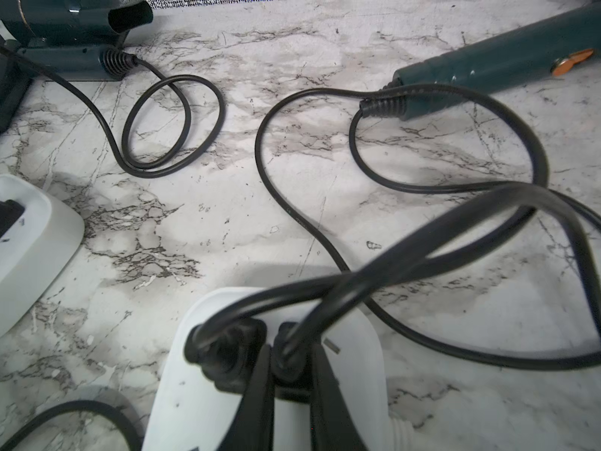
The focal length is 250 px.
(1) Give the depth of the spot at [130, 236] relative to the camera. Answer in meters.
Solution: The camera sees the spot at [130, 236] at a depth of 0.180 m.
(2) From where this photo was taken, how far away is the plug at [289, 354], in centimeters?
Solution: Seen from the camera, the plug at [289, 354] lies at a depth of 7.5 cm.
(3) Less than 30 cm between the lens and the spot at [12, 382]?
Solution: Yep.
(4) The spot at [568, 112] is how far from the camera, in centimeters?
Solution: The z-distance from the camera to the spot at [568, 112] is 16.9 cm.
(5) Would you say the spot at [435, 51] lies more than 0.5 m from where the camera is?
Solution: Nope.
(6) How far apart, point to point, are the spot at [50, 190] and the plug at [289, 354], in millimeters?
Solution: Taking depth into account, the spot at [50, 190] and the plug at [289, 354] are 260 mm apart.
